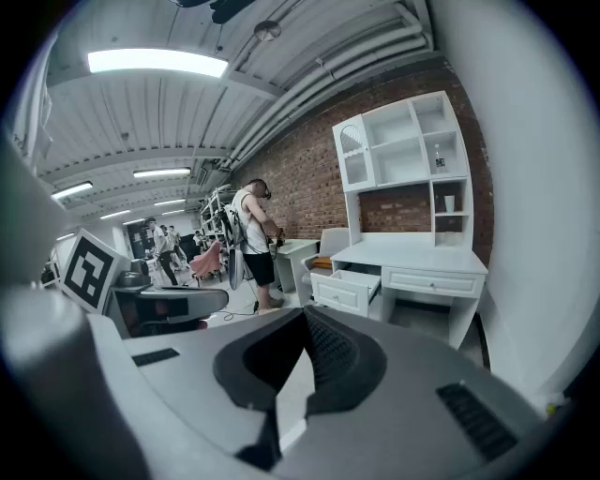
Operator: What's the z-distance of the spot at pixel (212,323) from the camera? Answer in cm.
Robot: 142.7
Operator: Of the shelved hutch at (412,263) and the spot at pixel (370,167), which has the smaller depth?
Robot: shelved hutch at (412,263)
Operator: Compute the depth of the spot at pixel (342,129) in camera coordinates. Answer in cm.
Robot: 108.8
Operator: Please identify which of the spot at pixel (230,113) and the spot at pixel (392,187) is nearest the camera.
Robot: spot at pixel (392,187)
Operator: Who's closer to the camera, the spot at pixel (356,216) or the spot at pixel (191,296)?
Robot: spot at pixel (191,296)
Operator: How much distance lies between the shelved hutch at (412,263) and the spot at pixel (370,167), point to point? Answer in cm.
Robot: 79.8
